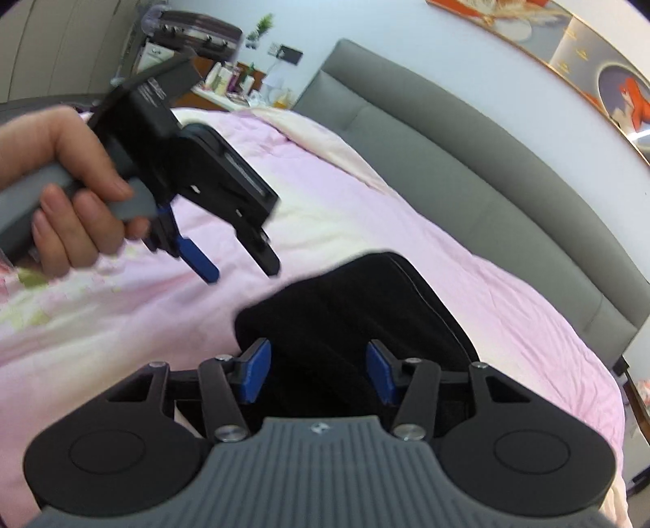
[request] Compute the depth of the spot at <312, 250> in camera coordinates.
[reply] 455 mm
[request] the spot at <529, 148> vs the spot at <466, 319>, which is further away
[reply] The spot at <529, 148>
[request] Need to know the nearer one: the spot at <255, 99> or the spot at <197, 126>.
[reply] The spot at <197, 126>
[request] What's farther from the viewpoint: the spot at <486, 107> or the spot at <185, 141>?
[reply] The spot at <486, 107>
